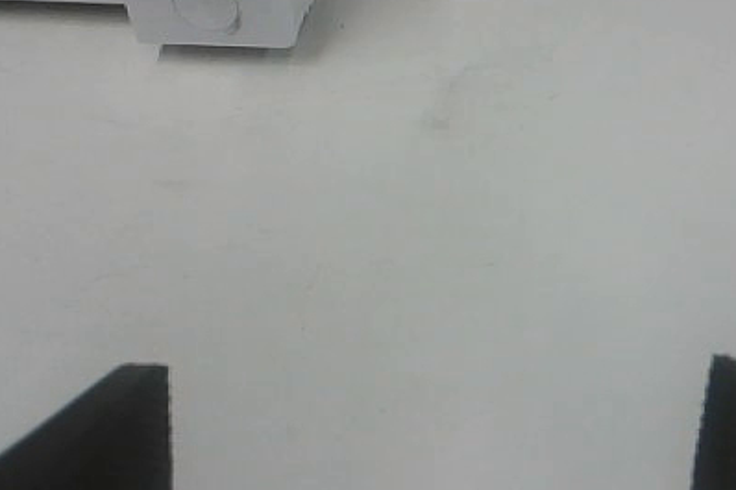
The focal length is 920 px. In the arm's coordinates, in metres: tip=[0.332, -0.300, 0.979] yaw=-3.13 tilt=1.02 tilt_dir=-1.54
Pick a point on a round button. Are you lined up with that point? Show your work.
Round button: at (206, 6)
Going straight down, the gripper lands: below the image
Offset right in the image: about -0.126 m
Offset up in the image: about 0.343 m
Image right, in the arm's axes = (cos(yaw), sin(yaw)) = (cos(-3.13), sin(-3.13)) = (-1.000, -0.012)
Image up, in the arm's axes = (-sin(yaw), cos(yaw)) = (0.012, -1.000)
Move = offset right * image right + offset up * image up = -0.126 * (-1.000, -0.012) + 0.343 * (0.012, -1.000) = (0.130, -0.341) m
Goal = tip + move = (0.332, -0.300) + (0.130, -0.341) = (0.462, -0.641) m
Length of the move = sqrt(0.130^2 + (-0.341)^2) = 0.365 m
Lined up (within 0.02 m)? 0.365 >= 0.02, so no
